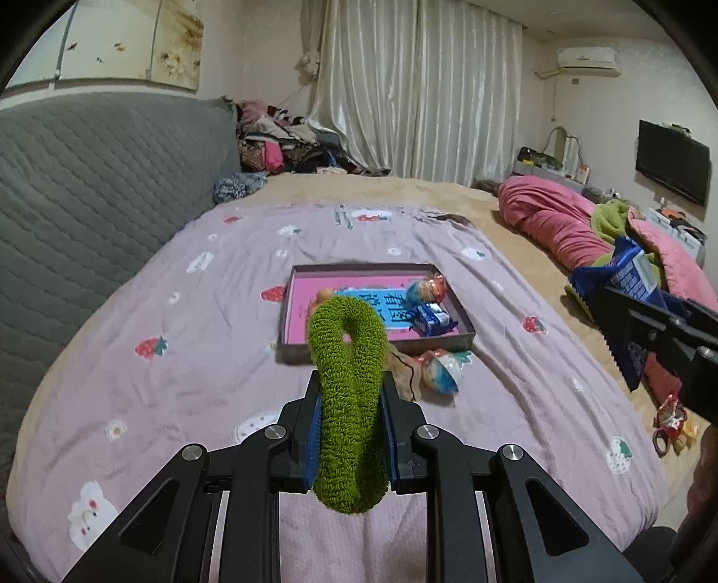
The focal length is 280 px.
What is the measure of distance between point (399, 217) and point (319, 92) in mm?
2081

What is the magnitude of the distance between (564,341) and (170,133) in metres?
1.367

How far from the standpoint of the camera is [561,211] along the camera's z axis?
763mm

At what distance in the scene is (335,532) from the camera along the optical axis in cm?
19.6

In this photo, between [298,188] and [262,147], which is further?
[262,147]

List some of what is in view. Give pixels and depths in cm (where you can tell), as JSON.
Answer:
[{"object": "small blue packet", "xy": [433, 318], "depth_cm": 43.7}, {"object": "grey quilted headboard", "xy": [90, 202]}, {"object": "shallow box", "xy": [462, 323], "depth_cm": 45.5}, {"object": "round wrapped sweet", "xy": [426, 289], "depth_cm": 47.7}]

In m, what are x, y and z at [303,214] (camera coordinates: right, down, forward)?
(-0.166, -0.303, 0.860)

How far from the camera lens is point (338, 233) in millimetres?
741

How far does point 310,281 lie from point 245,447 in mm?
494

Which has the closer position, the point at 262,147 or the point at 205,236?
the point at 205,236

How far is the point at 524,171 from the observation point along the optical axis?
92.88 inches

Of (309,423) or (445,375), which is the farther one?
(445,375)

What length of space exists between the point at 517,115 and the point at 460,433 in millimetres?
3412

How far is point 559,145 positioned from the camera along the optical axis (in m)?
2.269

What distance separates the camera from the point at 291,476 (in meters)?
0.065

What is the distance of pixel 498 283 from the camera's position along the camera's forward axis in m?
0.586

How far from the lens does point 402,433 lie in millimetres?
80

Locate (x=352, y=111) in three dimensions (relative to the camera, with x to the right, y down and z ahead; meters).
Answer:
(-0.020, -1.822, 2.120)
